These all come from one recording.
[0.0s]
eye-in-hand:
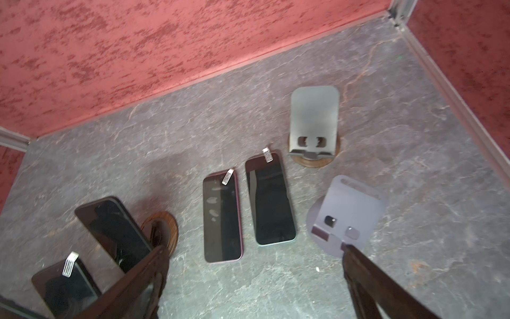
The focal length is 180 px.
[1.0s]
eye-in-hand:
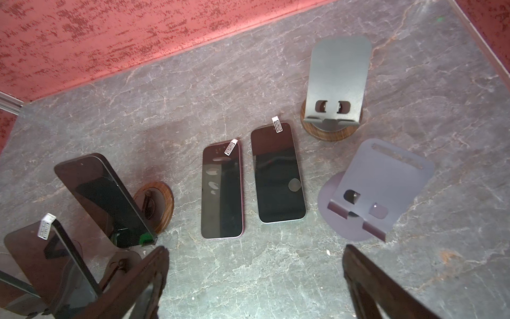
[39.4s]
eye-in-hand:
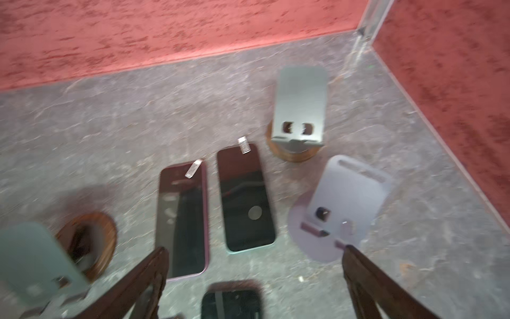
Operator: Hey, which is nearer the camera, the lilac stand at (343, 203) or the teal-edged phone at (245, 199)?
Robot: The lilac stand is nearer.
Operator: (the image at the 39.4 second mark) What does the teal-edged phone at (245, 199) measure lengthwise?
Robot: Approximately 5.7 inches.
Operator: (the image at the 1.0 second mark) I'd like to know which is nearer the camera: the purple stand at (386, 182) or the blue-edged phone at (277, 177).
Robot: The purple stand, it seems.
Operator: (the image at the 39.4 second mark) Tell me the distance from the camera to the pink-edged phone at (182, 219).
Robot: 10.1 inches.
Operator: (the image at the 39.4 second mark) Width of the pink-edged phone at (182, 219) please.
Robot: Close to 2.9 inches.
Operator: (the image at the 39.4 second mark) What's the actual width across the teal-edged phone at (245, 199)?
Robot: Around 2.7 inches, I'd say.
